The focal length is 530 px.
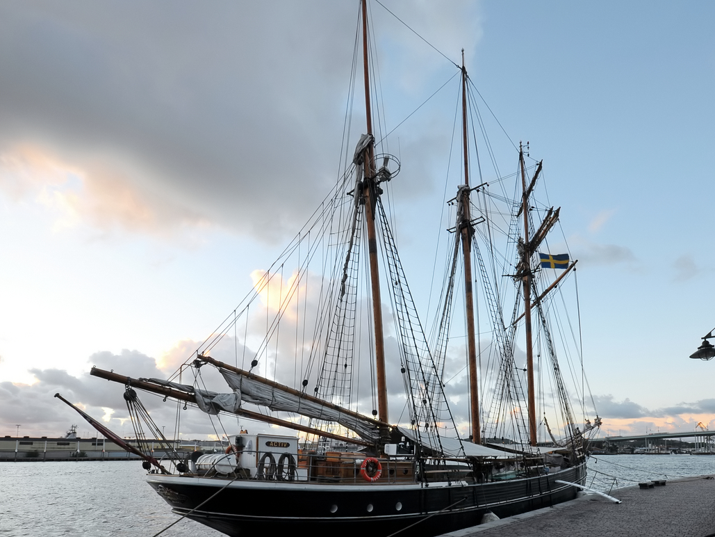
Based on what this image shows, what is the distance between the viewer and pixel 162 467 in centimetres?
1720

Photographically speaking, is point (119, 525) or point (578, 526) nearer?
point (578, 526)

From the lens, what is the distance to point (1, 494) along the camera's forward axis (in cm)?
5265

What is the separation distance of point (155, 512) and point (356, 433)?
28.1m

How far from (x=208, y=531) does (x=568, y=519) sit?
796 inches

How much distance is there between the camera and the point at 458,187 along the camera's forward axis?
3615 cm

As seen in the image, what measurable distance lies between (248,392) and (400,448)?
7.62m

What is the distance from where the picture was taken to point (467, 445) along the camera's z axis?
23608mm

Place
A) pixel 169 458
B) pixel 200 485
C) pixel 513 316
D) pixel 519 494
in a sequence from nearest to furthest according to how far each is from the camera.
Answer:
pixel 200 485 < pixel 169 458 < pixel 519 494 < pixel 513 316

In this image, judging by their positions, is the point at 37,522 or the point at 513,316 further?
the point at 513,316

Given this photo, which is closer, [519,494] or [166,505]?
[519,494]

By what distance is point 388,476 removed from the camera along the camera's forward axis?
1830 centimetres

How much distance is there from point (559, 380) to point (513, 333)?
17.5ft

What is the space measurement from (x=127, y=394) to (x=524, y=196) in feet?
138

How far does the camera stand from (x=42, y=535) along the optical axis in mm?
29907

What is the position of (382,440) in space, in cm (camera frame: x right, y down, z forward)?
(105, 720, 2222)

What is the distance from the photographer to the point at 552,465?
33645mm

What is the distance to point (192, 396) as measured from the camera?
18440mm

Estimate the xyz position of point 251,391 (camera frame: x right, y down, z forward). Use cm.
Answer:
(-379, 440, 1906)

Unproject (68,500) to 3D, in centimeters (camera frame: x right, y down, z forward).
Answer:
(-2630, 2113, 4868)

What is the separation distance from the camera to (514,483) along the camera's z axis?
969 inches

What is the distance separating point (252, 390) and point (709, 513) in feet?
61.5

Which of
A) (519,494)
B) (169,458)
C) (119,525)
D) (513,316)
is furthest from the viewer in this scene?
(513,316)
